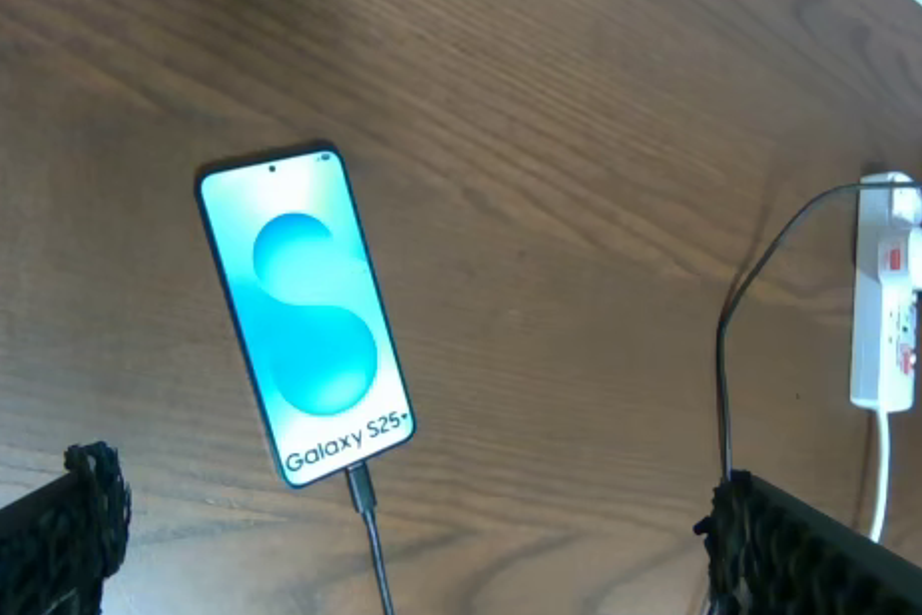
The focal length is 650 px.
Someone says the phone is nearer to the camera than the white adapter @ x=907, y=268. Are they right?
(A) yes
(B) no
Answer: A
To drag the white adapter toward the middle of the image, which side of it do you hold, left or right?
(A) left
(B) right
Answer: A
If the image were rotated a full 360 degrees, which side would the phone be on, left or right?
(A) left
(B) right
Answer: A
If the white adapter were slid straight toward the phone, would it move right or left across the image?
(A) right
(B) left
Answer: B
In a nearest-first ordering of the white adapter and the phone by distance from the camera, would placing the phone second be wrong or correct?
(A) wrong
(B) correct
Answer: A
